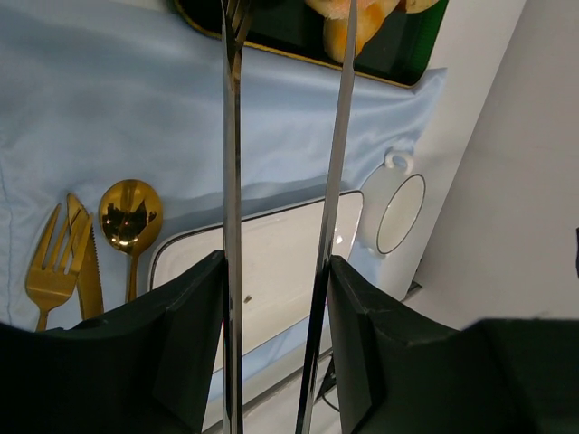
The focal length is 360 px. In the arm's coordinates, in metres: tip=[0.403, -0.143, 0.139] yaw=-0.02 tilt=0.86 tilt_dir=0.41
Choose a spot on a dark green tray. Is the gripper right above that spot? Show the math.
Dark green tray: pixel (286, 27)
Spot straight below the gripper: (138, 174)
Error right in the picture ≈ 0.124 m
Error up in the picture ≈ 0.077 m
Picture right, in the arm's axes = (cos(yaw), sin(yaw)) = (cos(-0.02), sin(-0.02)) = (1.000, -0.020)
Picture up, in the arm's axes = (-sin(yaw), cos(yaw)) = (0.020, 1.000)
Move = error right × picture right + error up × picture up = 0.124 × (1.000, -0.020) + 0.077 × (0.020, 1.000) = (0.126, 0.075) m
Goal = tip + move = (0.403, -0.143) + (0.126, 0.075) = (0.529, -0.068) m
Length of the move = √(0.126² + 0.075²) = 0.147 m
Lined up (within 0.02 m)? 0.147 ≥ 0.02, so no
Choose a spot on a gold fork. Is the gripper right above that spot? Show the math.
Gold fork: pixel (51, 284)
Spot straight below the gripper: (138, 174)
Error right in the picture ≈ -0.066 m
Error up in the picture ≈ -0.043 m
Picture right, in the arm's axes = (cos(yaw), sin(yaw)) = (cos(-0.02), sin(-0.02)) = (1.000, -0.020)
Picture up, in the arm's axes = (-sin(yaw), cos(yaw)) = (0.020, 1.000)
Move = error right × picture right + error up × picture up = -0.066 × (1.000, -0.020) + (-0.043) × (0.020, 1.000) = (-0.067, -0.042) m
Goal = tip + move = (0.403, -0.143) + (-0.067, -0.042) = (0.336, -0.185) m
Length of the move = √((-0.067)² + (-0.042)²) = 0.079 m
Lined up (within 0.02 m)? 0.079 ≥ 0.02, so no
